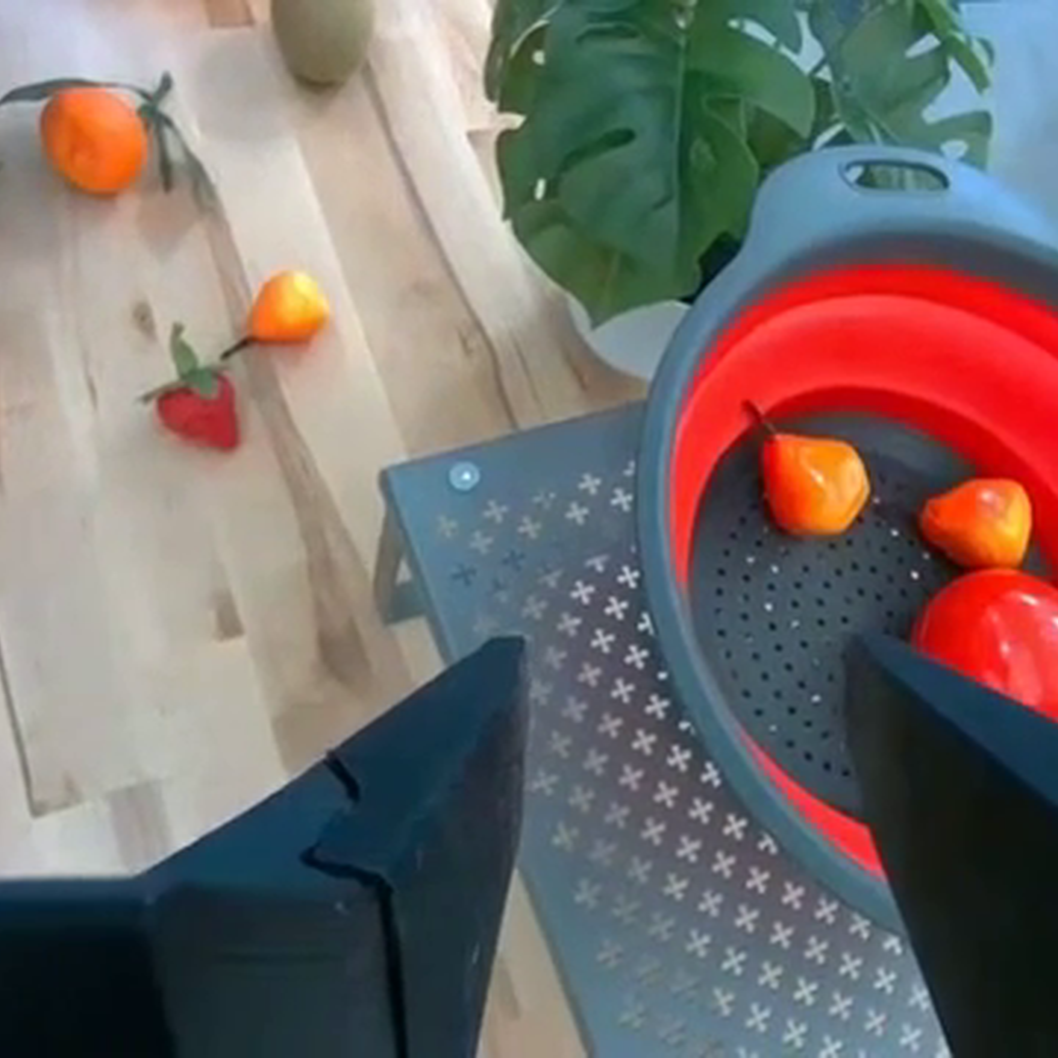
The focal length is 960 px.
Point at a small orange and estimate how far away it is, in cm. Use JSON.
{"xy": [89, 121], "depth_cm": 41.6}
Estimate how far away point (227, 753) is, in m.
0.373
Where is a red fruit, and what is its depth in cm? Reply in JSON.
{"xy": [1006, 630], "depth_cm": 27.5}
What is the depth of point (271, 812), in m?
0.067
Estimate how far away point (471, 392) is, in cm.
45.8
